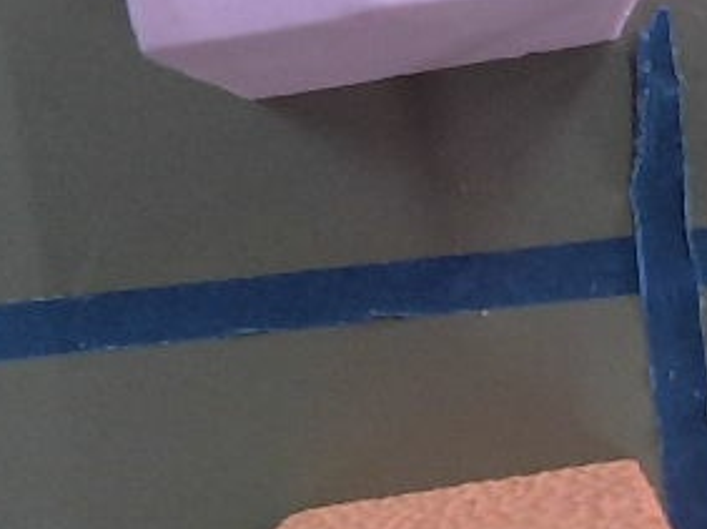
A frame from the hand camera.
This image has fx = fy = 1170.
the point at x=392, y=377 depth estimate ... 7.7 in.
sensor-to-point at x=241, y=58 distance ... 6.0 in.
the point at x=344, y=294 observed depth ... 7.7 in.
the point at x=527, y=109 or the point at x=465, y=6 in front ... The point at x=465, y=6.
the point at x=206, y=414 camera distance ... 7.9 in.
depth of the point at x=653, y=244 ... 7.4 in.
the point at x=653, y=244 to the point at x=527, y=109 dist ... 1.2 in.
